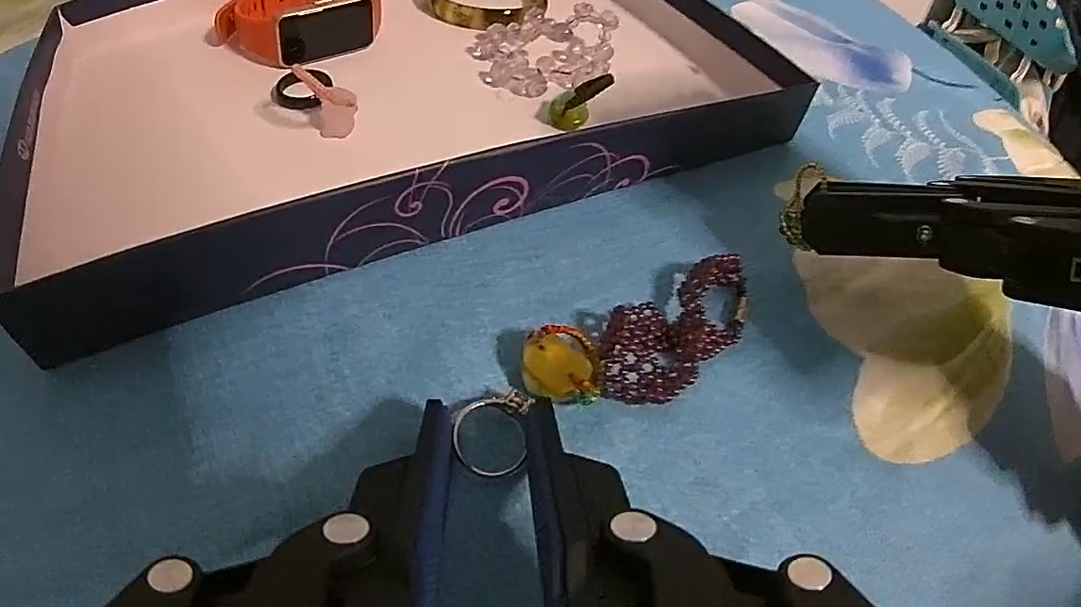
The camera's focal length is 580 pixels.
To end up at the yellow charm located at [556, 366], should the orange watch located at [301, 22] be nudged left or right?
right
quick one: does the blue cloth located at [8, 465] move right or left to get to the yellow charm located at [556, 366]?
right
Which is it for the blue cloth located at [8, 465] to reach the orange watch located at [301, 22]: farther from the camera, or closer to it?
farther
